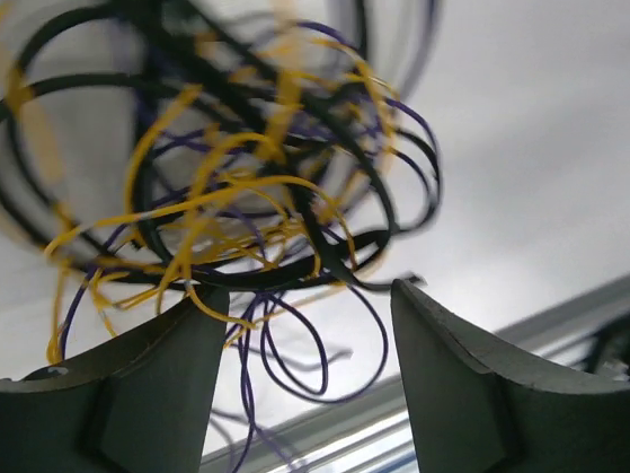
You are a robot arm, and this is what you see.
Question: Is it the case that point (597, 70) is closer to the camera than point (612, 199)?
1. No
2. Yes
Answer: 2.

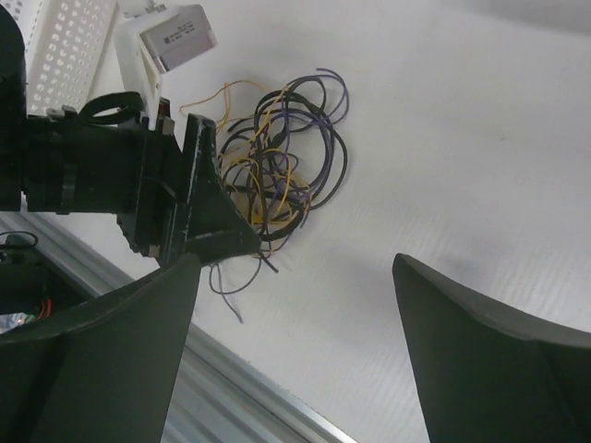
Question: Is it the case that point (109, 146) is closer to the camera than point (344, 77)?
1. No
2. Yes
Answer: 2.

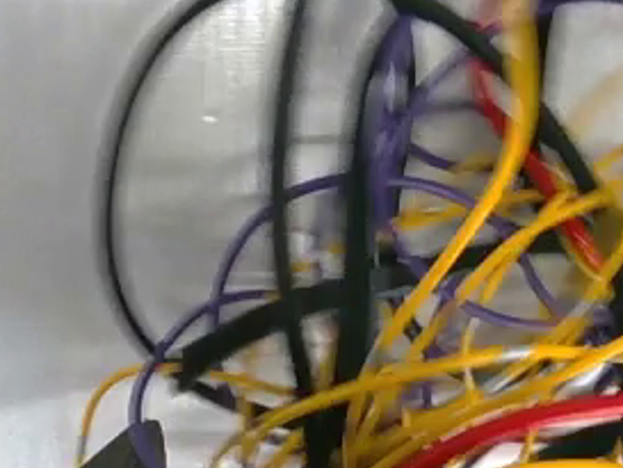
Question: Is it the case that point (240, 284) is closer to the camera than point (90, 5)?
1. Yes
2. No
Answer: 2.

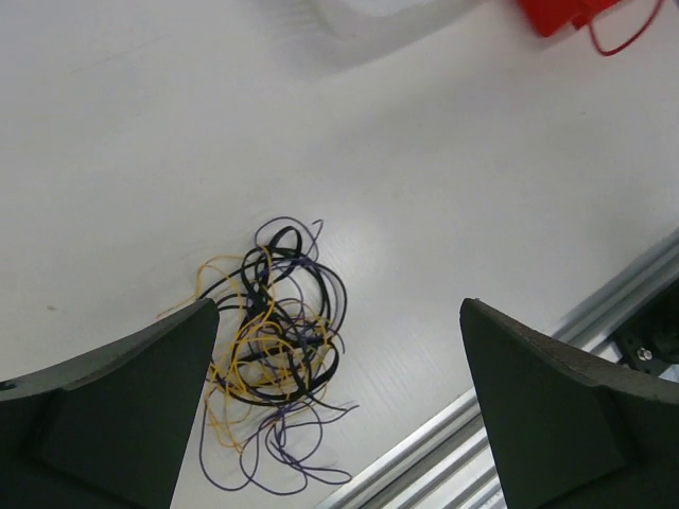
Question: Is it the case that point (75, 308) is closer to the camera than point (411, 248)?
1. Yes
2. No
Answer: 1.

